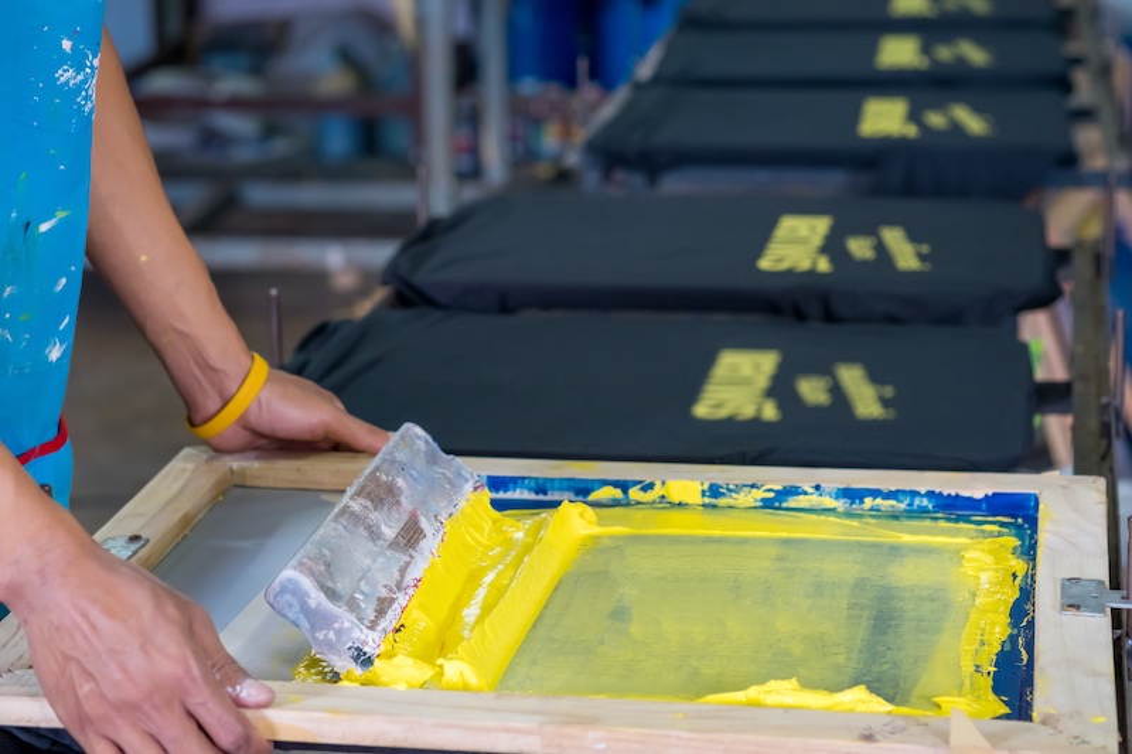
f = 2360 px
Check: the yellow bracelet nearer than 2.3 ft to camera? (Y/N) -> N
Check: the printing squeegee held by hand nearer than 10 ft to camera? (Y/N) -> Y
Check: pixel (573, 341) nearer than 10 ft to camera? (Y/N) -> Y
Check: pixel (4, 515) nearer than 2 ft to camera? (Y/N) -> N
